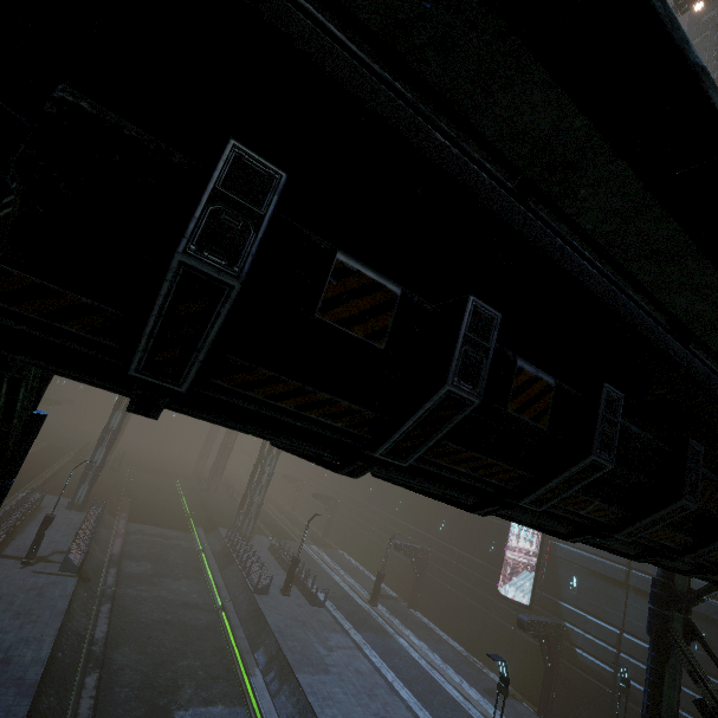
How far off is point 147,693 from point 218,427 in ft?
180

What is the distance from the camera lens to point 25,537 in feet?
73.8

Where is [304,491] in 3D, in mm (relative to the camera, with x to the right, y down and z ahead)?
(-8252, 20142, 57359)

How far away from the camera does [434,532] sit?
3316 cm

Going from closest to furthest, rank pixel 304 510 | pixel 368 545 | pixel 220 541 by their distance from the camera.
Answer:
pixel 220 541
pixel 368 545
pixel 304 510

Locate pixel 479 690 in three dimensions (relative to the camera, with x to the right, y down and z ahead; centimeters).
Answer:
(698, 1910, 2148)

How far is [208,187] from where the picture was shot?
1420 millimetres

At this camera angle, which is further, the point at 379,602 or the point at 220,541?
the point at 220,541

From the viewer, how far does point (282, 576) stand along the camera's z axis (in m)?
29.4

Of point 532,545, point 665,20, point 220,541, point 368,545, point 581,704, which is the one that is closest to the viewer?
point 665,20

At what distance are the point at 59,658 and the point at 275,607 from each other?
38.3ft

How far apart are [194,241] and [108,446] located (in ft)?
118

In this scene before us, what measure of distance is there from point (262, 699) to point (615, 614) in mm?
18669

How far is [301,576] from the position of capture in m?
28.5

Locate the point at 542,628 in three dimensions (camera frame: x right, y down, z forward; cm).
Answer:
(1033, 1515, 2098)

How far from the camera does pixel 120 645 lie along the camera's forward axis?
17428mm

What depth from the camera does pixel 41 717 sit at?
12.2 m

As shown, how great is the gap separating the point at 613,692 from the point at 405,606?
15.9 metres

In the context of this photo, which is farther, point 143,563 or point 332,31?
point 143,563

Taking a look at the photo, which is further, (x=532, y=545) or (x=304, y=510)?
(x=304, y=510)

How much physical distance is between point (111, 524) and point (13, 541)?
10.7m

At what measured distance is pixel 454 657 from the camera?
81.3ft

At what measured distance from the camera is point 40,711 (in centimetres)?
1232
